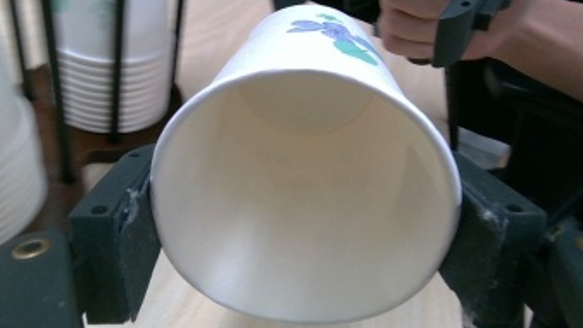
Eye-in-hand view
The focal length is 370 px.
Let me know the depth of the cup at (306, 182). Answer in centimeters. 12.1 cm
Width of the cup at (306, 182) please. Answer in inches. 2.4 in
